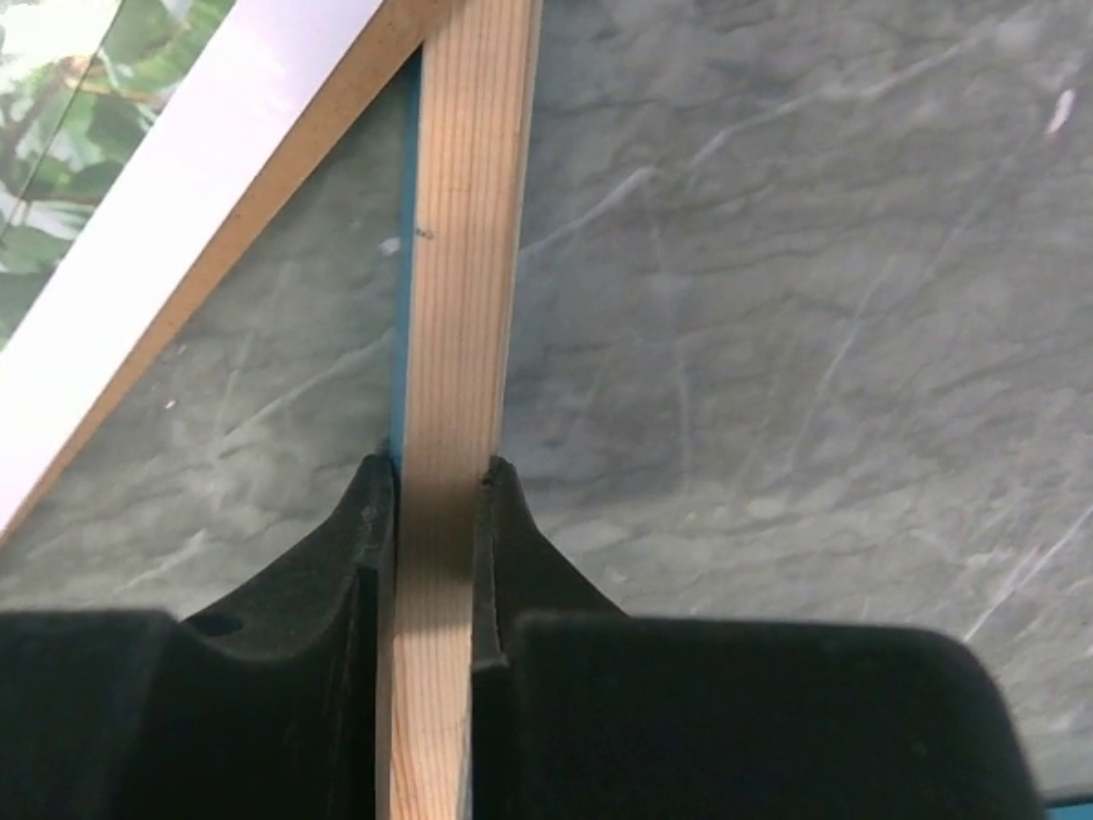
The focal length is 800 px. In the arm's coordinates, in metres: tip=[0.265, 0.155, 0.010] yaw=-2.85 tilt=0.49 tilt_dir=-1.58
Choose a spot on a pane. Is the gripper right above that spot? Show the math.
Pane: pixel (872, 372)
Going straight down, the gripper lands at: (443, 476)
Gap right in the picture ≈ 0.091 m
Gap up in the picture ≈ 0.012 m
Picture right, in the arm's axes = (cos(yaw), sin(yaw)) = (cos(-2.85), sin(-2.85)) = (-0.958, -0.287)
Picture up, in the arm's axes = (-sin(yaw), cos(yaw)) = (0.287, -0.958)
Move = gap right · picture right + gap up · picture up = 0.091 · (-0.958, -0.287) + 0.012 · (0.287, -0.958) = (-0.084, -0.038) m
New position = tip + move = (0.265, 0.155) + (-0.084, -0.038) = (0.181, 0.117) m
Length of the move = √((-0.084)² + (-0.038)²) = 0.092 m
Lined up (within 0.02 m)? 0.092 ≥ 0.02, so no
